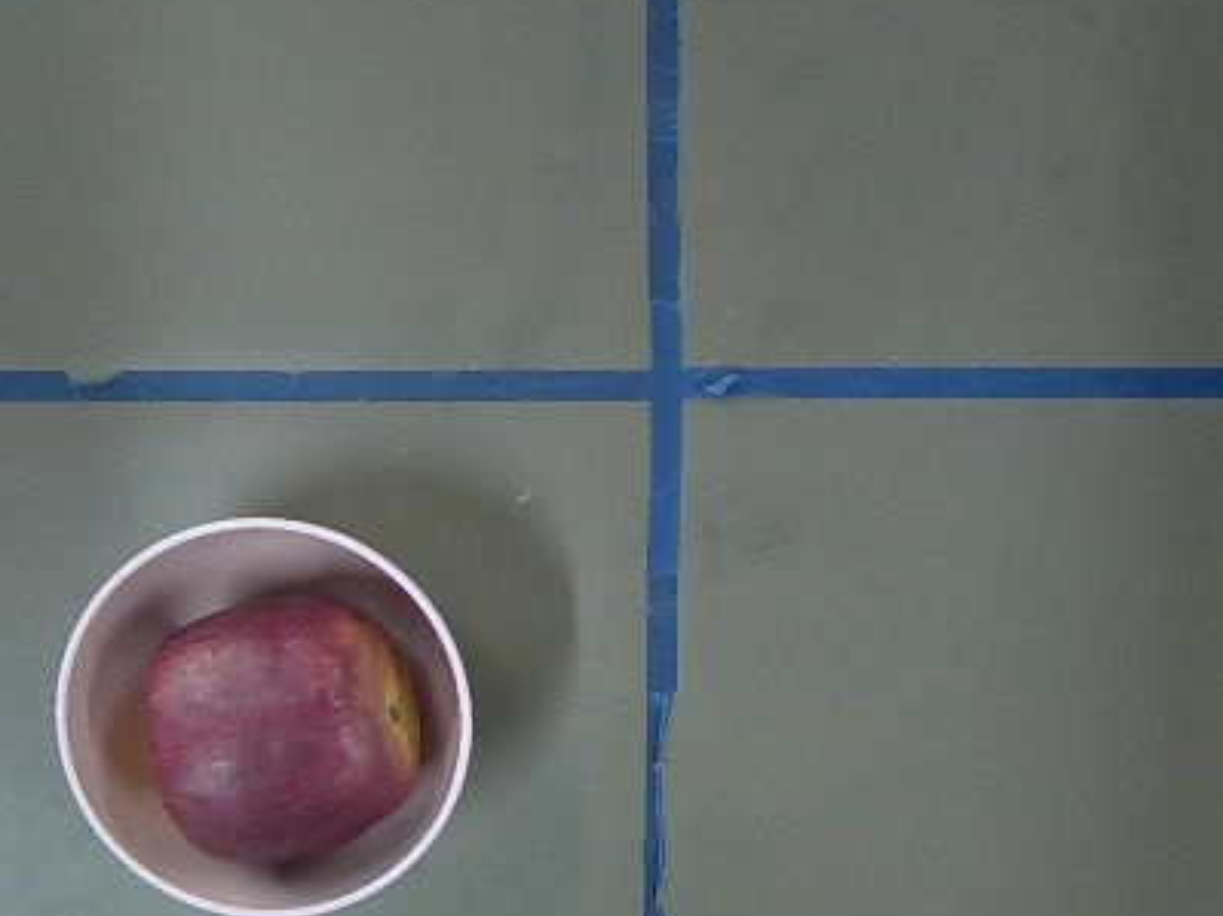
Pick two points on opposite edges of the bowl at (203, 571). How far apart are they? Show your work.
True span ≈ 11.8 cm
Opposite edges: (56, 718), (470, 718)
Apparent span = 470 - 56 = 414 px
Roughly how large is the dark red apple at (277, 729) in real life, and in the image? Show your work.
True span ≈ 7.6 cm
Opposite edges: (151, 761), (415, 695)
Apparent span = √((415 - 151)² + (761 - 695)²) = 272 px
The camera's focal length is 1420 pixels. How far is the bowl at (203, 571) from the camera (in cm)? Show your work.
Distance = focal length · true span / apparent span = 1420 · 11.8 / 414 = 40.5 cm
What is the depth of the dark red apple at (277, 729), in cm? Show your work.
Distance = focal length · true span / apparent span = 1420 · 7.6 / 272 = 39.7 cm
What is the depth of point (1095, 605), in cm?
45.8
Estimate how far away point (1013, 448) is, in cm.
45.1
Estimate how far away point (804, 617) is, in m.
0.459
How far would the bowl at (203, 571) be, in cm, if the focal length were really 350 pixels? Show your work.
Distance = focal length · true span / apparent span = 350 · 11.8 / 414 = 10.0 cm
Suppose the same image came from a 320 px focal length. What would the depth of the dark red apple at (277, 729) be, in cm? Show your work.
Distance = focal length · true span / apparent span = 320 · 7.6 / 272 = 8.9 cm
